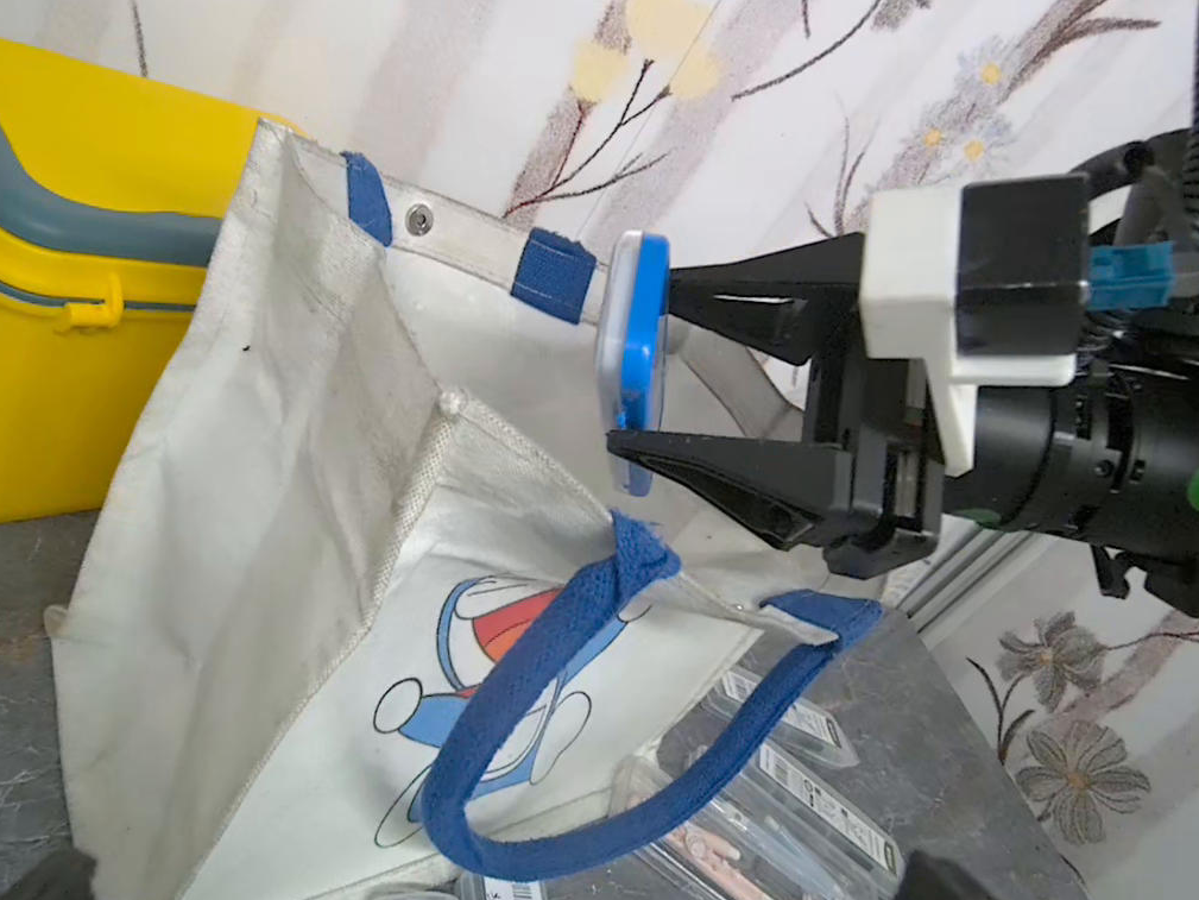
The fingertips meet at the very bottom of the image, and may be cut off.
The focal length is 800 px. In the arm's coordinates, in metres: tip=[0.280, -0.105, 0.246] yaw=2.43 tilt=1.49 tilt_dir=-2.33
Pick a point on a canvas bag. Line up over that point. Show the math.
Canvas bag: at (277, 497)
Going straight down, the gripper lands: below the picture
Offset right in the picture ≈ -0.032 m
Offset up in the picture ≈ 0.134 m
Picture right, in the arm's axes = (cos(yaw), sin(yaw)) = (cos(2.43), sin(2.43)) = (-0.757, 0.653)
Picture up, in the arm's axes = (-sin(yaw), cos(yaw)) = (-0.653, -0.757)
Move = offset right × picture right + offset up × picture up = -0.032 × (-0.757, 0.653) + 0.134 × (-0.653, -0.757) = (-0.063, -0.122) m
Goal = tip + move = (0.280, -0.105) + (-0.063, -0.122) = (0.217, -0.227) m
Distance to move = √((-0.063)² + (-0.122)²) = 0.137 m
Lined up already (within 0.02 m)? 0.137 ≥ 0.02, so no
